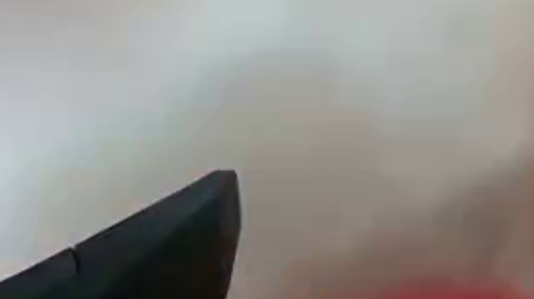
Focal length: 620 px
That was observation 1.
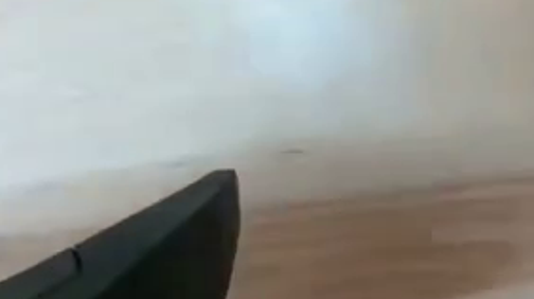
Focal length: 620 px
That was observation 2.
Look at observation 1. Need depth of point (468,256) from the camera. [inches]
5.2 inches.

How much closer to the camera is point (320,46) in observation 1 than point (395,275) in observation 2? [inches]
0.8 inches.

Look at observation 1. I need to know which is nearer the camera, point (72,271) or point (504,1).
Point (72,271).

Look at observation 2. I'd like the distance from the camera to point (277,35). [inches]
5.8 inches.

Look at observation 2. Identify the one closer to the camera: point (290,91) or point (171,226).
Point (171,226).

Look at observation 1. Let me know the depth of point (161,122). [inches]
5.1 inches.

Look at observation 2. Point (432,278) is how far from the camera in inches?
5.8 inches.

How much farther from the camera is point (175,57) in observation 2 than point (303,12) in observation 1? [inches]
0.9 inches.

